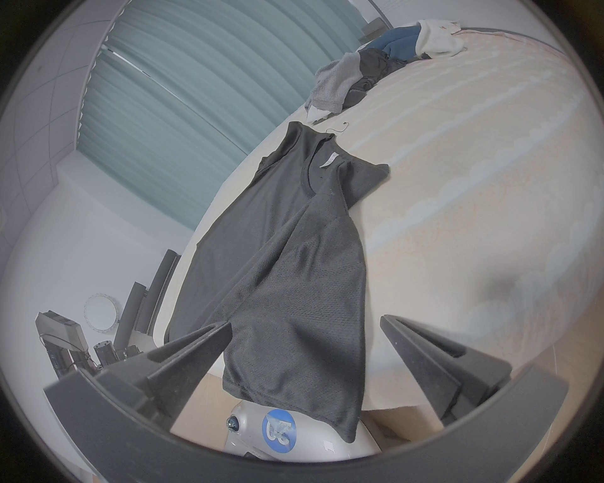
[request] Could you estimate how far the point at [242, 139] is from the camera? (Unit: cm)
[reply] About 140.7 cm from the camera.
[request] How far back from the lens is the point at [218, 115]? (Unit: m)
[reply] Its depth is about 1.197 m.
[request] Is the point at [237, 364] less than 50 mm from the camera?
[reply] no
